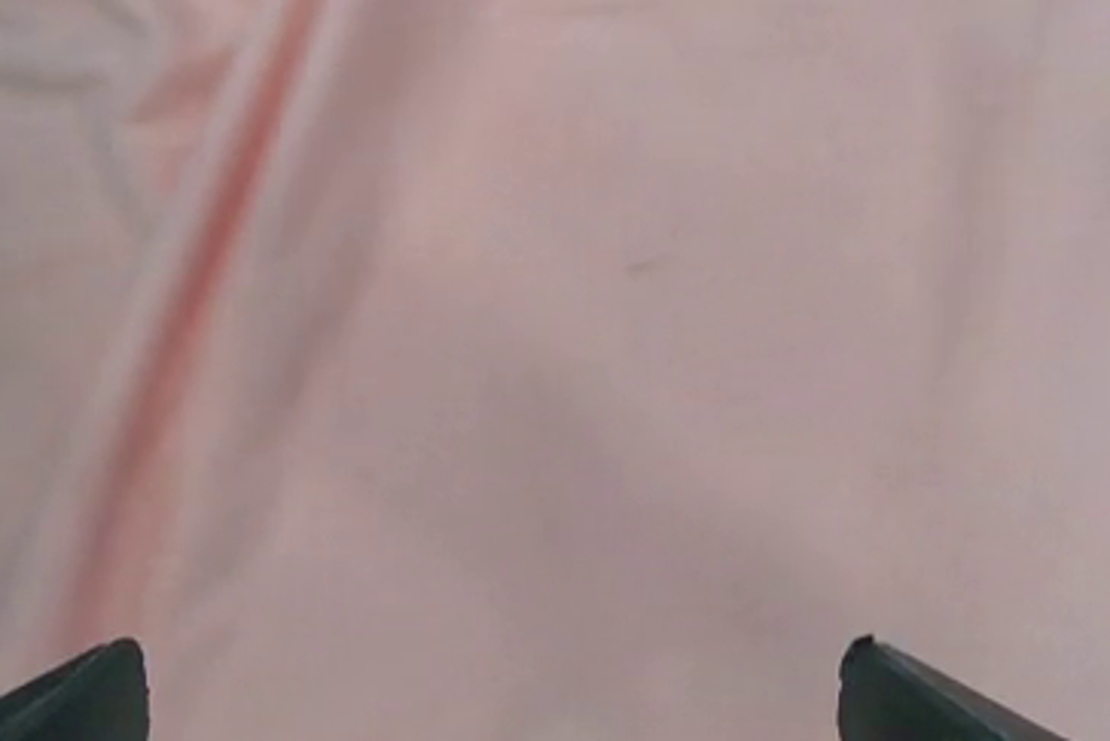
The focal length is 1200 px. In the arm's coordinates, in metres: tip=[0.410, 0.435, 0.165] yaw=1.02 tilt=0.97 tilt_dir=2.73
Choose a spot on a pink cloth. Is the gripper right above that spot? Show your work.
Pink cloth: pixel (486, 260)
Spot straight below the gripper: (608, 648)
Gap right in the image: about -0.029 m
Gap up in the image: about 0.096 m
Image right, in the arm's axes = (cos(yaw), sin(yaw)) = (cos(1.02), sin(1.02)) = (0.523, 0.852)
Image up, in the arm's axes = (-sin(yaw), cos(yaw)) = (-0.852, 0.523)
Move = gap right * image right + gap up * image up = -0.029 * (0.523, 0.852) + 0.096 * (-0.852, 0.523) = (-0.097, 0.026) m
New position = tip + move = (0.410, 0.435) + (-0.097, 0.026) = (0.313, 0.461) m
Length of the move = sqrt((-0.097)^2 + 0.026^2) = 0.100 m
Lined up (within 0.02 m)? 0.100 >= 0.02, so no
